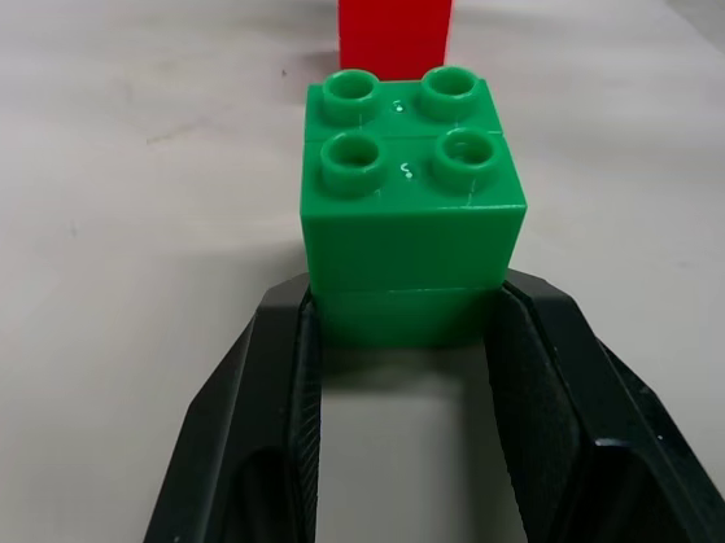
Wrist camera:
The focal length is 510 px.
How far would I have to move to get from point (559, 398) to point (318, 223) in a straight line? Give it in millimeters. 40 mm
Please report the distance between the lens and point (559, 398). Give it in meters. 0.06 m
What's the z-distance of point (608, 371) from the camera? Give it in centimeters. 7 cm
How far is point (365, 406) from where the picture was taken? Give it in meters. 0.09 m
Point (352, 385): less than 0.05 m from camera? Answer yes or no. No
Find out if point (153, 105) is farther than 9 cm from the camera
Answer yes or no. Yes
